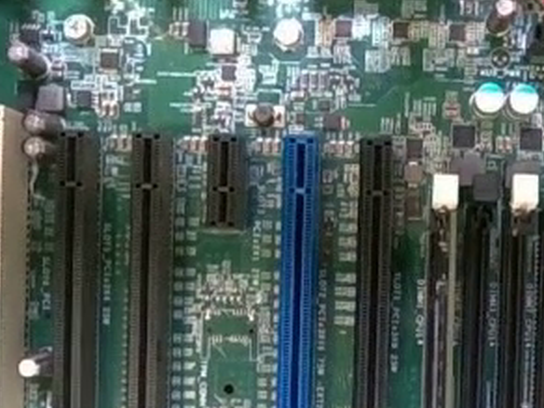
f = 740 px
### does the camera sit more than 4 in from the point at (17, 367)
A: Yes
B: No
A

### does the camera sit more than 5 in from the point at (537, 244)
A: Yes
B: No
A

### does the camera sit more than 4.6 in from the point at (112, 45)
A: Yes
B: No
A

### does the camera sit more than 20 in from the point at (135, 190)
A: No
B: Yes
A

### does the camera sit more than 5 in from the point at (211, 75)
A: No
B: Yes
B

### does the camera sit more than 18 in from the point at (196, 189)
A: Yes
B: No
B

### Camera-to-point at (263, 200) range?
A: 8.2 in
B: 2.8 in
C: 4.8 in
D: 14.0 in
A

